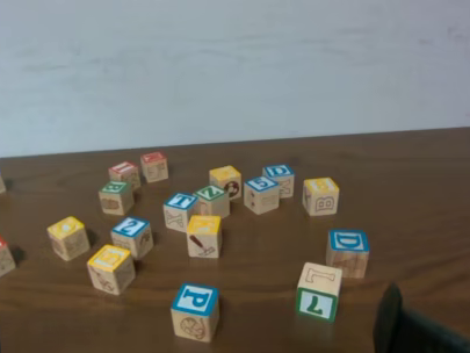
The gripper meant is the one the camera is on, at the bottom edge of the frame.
### what's the forward distance to the blue-topped cube at pixel (195, 312) from the fingertips along the gripper's pointing direction
Measure in mm. A rough figure will do.
149

### What's the sideways correction so the jaws line up with the blue-topped cube at pixel (195, 312) (mm)? A rough figure will do.
right: 8

